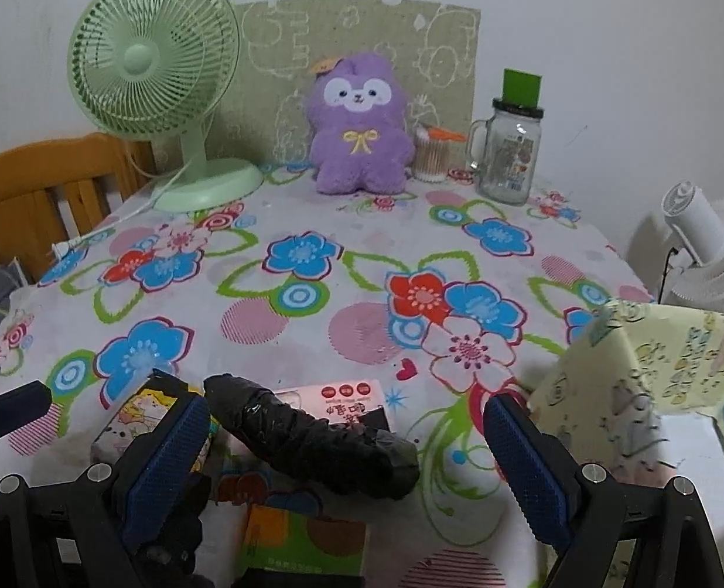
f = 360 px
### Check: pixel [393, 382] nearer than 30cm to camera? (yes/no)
yes

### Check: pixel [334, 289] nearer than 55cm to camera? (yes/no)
yes

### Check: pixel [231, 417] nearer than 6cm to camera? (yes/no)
no

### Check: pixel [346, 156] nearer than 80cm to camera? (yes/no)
yes

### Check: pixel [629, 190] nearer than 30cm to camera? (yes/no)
no

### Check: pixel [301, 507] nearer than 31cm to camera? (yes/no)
yes

